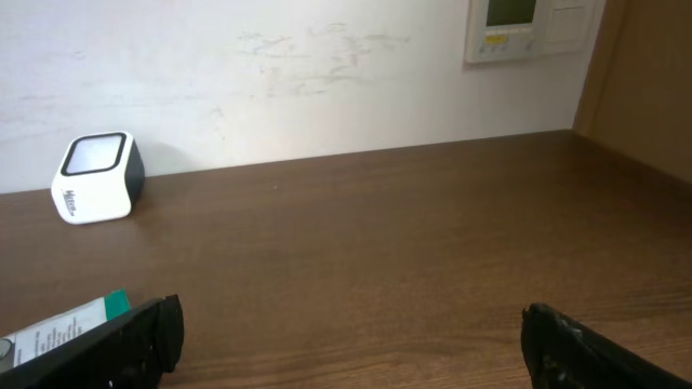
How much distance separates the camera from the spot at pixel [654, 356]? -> ~26.4 centimetres
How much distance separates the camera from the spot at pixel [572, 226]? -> ~41.3 centimetres
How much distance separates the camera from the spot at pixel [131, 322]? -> ~7.5 centimetres
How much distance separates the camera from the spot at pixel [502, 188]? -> ~49.8 centimetres
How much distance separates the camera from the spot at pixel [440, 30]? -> ~55.9 centimetres
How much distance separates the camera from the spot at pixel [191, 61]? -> ~52.4 centimetres
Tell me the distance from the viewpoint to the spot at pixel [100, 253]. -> ~41.5 centimetres
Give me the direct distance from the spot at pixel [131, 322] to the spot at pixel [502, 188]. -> ~50.4 centimetres
